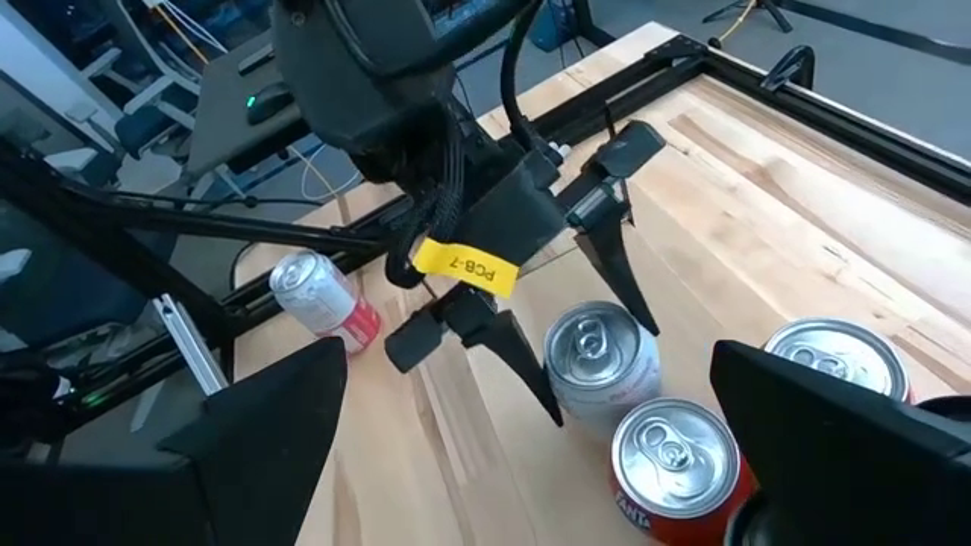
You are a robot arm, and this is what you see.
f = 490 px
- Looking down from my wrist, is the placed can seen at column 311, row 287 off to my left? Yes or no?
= Yes.
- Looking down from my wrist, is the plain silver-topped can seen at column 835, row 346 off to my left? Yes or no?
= No.
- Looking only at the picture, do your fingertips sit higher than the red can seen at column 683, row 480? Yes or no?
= Yes.
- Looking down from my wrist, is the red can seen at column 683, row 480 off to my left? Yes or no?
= No.
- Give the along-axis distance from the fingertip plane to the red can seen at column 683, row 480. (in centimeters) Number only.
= 7
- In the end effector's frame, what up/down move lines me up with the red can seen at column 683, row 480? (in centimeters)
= 10 down
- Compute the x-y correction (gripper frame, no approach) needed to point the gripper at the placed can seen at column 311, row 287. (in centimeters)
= 19 to the left, 13 down
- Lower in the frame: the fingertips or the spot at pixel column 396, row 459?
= The spot at pixel column 396, row 459.
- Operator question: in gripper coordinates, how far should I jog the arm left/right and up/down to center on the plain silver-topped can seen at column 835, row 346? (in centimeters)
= 15 to the right, 6 down
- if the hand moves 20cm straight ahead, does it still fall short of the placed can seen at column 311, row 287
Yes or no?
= Yes.
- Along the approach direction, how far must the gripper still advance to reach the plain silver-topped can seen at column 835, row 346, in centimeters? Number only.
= 10
